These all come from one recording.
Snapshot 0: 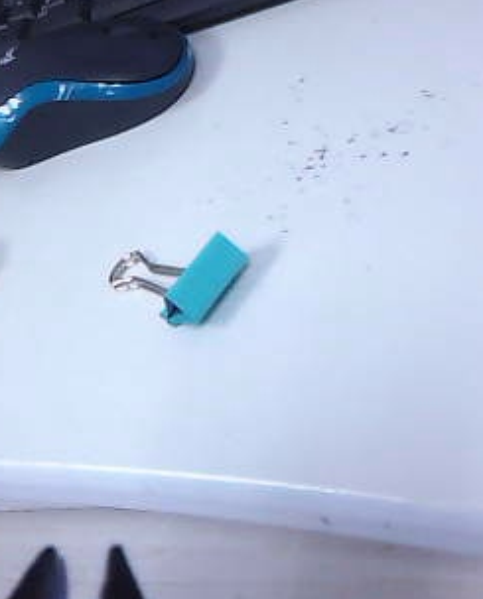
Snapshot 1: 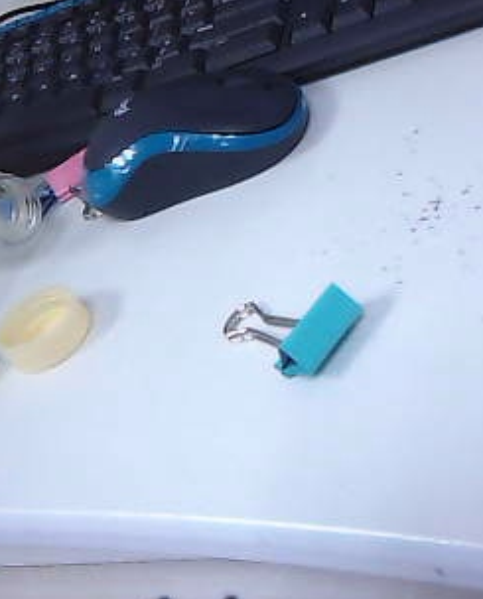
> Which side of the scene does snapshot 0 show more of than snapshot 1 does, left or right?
right
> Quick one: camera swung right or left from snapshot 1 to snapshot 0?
right
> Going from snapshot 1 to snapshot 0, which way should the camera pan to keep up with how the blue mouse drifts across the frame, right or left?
left
